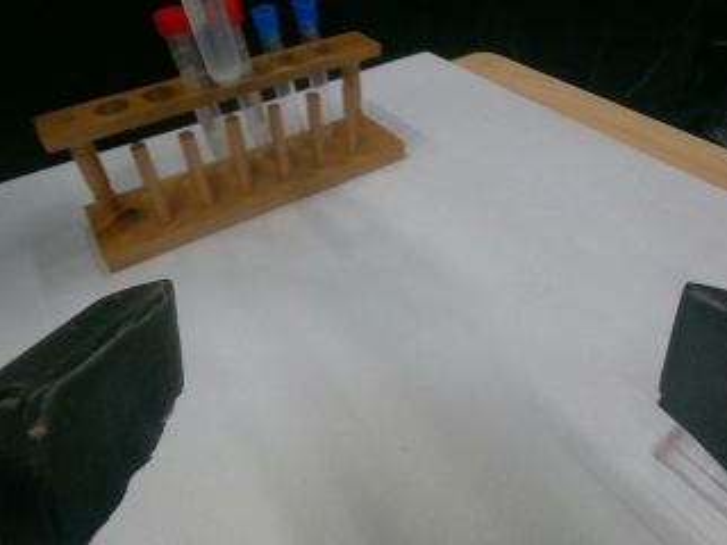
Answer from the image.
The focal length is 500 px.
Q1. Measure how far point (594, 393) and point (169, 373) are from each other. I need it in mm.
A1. approx. 227 mm

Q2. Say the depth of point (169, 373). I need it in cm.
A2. approx. 8.1 cm

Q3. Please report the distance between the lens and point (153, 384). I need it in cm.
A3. approx. 7.7 cm

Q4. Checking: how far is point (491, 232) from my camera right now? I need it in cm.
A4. approx. 34.0 cm

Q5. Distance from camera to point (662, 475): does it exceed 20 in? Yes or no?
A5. no

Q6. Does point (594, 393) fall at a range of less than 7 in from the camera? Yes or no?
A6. no

